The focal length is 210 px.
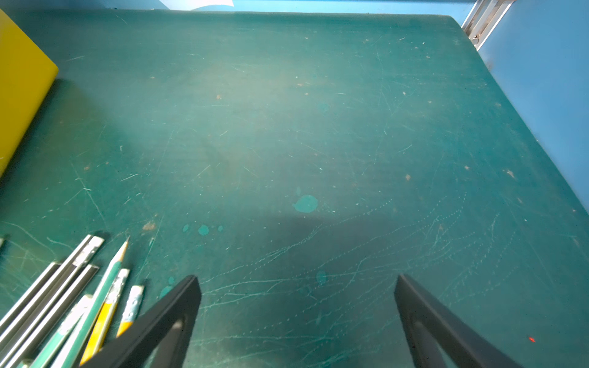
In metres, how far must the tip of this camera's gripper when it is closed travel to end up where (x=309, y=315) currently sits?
0.06

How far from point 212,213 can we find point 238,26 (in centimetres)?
28.8

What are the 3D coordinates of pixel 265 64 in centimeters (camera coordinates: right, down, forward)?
(-3.7, -13.9, 27.5)

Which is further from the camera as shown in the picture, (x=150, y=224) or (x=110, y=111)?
(x=110, y=111)

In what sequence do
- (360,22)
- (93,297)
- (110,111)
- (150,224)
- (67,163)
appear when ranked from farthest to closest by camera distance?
(360,22) → (110,111) → (67,163) → (150,224) → (93,297)

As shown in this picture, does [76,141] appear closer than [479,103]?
Yes

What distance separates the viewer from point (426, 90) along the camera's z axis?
25.5 centimetres

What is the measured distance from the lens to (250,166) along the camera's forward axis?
0.20 metres

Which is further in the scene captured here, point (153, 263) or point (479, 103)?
point (479, 103)

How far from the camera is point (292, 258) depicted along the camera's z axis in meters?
0.16

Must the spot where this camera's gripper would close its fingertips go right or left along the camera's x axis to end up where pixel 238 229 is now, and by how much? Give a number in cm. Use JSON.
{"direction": "left", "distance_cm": 5.0}

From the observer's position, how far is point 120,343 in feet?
0.22

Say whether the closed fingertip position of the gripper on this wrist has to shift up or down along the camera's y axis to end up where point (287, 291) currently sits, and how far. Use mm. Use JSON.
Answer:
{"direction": "down", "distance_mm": 25}

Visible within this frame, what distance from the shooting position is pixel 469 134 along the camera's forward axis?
0.724 feet

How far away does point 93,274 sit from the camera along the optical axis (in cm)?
15.0

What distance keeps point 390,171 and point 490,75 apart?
8.68 inches

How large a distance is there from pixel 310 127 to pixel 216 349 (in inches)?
7.42

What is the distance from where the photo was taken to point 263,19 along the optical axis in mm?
333

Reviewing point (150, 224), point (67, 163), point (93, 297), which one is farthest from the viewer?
point (67, 163)

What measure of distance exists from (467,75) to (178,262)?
0.38 metres

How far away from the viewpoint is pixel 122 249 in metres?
0.15

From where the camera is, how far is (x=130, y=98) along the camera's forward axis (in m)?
0.24

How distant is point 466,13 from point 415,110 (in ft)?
0.79

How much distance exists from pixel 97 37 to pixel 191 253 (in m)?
0.36

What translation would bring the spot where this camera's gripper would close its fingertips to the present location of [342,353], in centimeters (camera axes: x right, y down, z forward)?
(2.6, 5.3, 3.5)

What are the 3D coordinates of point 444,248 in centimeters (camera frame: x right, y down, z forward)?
(11.8, 5.3, 16.2)

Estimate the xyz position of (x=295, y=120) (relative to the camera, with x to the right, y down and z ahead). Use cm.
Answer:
(0.2, -5.8, 22.7)
